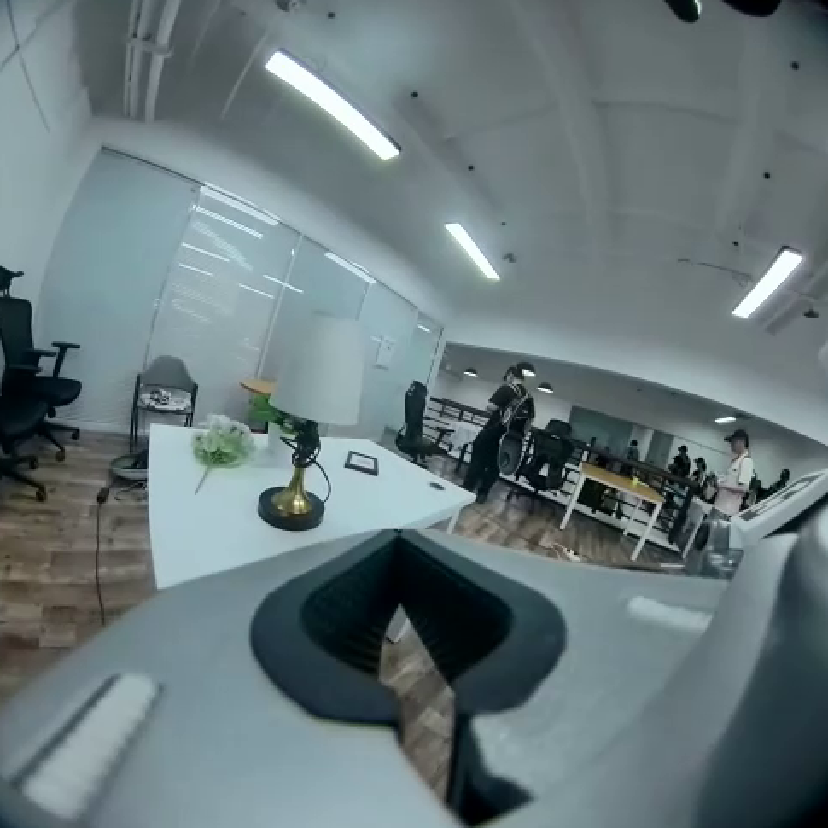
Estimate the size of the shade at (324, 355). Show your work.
Real span ≈ 16.1 cm
Edges: (311, 419), (333, 317)
Apparent span = √((333 - 311)² + (419 - 317)²) = 104 px
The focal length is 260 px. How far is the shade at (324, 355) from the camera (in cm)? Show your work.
Depth = focal length × real span / apparent span = 260 × 16.1 / 104 = 40.2 cm
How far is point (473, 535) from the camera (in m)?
1.947
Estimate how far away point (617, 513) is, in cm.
275.5
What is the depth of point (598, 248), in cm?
257.8
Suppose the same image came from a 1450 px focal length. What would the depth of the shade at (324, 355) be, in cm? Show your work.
Depth = focal length × real span / apparent span = 1450 × 16.1 / 104 = 224.5 cm
